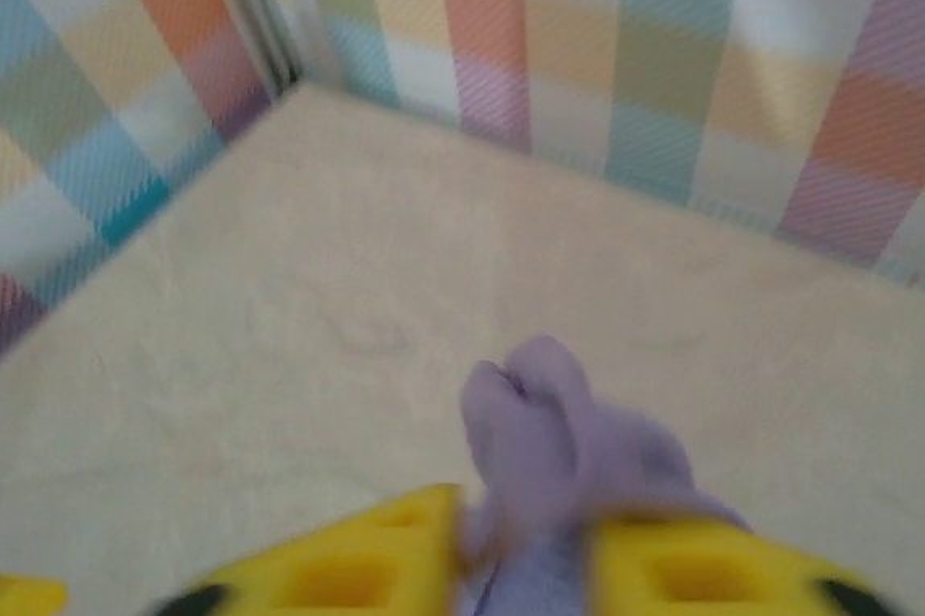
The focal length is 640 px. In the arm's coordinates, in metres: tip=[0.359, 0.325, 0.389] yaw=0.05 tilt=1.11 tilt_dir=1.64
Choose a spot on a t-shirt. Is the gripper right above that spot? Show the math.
T-shirt: pixel (540, 437)
Spot straight below the gripper: (518, 516)
Error right in the image ≈ 0.004 m
Error up in the image ≈ 0.010 m
Image right, in the arm's axes = (cos(yaw), sin(yaw)) = (cos(0.05), sin(0.05)) = (0.999, 0.050)
Image up, in the arm's axes = (-sin(yaw), cos(yaw)) = (-0.050, 0.999)
Move = error right · image right + error up · image up = 0.004 · (0.999, 0.050) + 0.010 · (-0.050, 0.999) = (0.003, 0.010) m
Goal = tip + move = (0.359, 0.325) + (0.003, 0.010) = (0.362, 0.335) m
Length of the move = √(0.003² + 0.010²) = 0.010 m
Lined up (within 0.02 m)? 0.010 < 0.02, so yes
